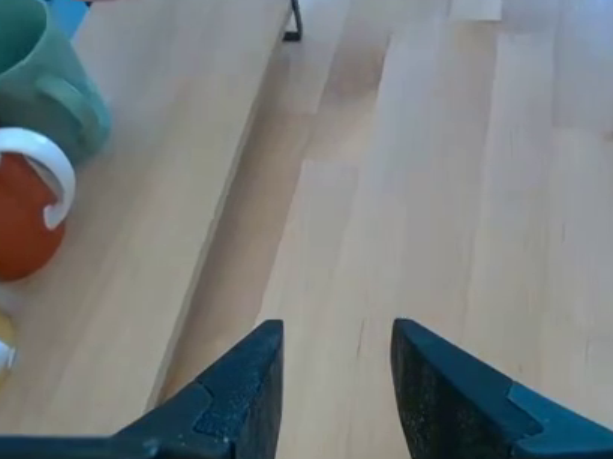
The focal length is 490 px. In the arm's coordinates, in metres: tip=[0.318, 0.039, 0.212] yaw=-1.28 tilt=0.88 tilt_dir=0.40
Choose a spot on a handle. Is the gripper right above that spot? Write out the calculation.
Handle: pixel (8, 140)
Where the gripper would land: (358, 457)
Offset right in the picture ≈ -0.170 m
Offset up in the picture ≈ 0.141 m
Picture right, in the arm's axes = (cos(yaw), sin(yaw)) = (cos(-1.28), sin(-1.28)) = (0.287, -0.958)
Picture up, in the arm's axes = (-sin(yaw), cos(yaw)) = (0.958, 0.287)
Move = offset right * picture right + offset up * picture up = -0.170 * (0.287, -0.958) + 0.141 * (0.958, 0.287) = (0.086, 0.203) m
Goal = tip + move = (0.318, 0.039) + (0.086, 0.203) = (0.404, 0.242) m
Length of the move = sqrt(0.086^2 + 0.203^2) = 0.220 m
Lined up (within 0.02 m)? 0.220 >= 0.02, so no
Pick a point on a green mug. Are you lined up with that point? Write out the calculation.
Green mug: pixel (2, 50)
Where the gripper would land: (358, 457)
Offset right in the picture ≈ -0.227 m
Offset up in the picture ≈ 0.254 m
Picture right, in the arm's axes = (cos(yaw), sin(yaw)) = (cos(-1.28), sin(-1.28)) = (0.287, -0.958)
Picture up, in the arm's axes = (-sin(yaw), cos(yaw)) = (0.958, 0.287)
Move = offset right * picture right + offset up * picture up = -0.227 * (0.287, -0.958) + 0.254 * (0.958, 0.287) = (0.178, 0.290) m
Goal = tip + move = (0.318, 0.039) + (0.178, 0.290) = (0.496, 0.329) m
Length of the move = sqrt(0.178^2 + 0.290^2) = 0.340 m
Lined up (within 0.02 m)? 0.340 >= 0.02, so no
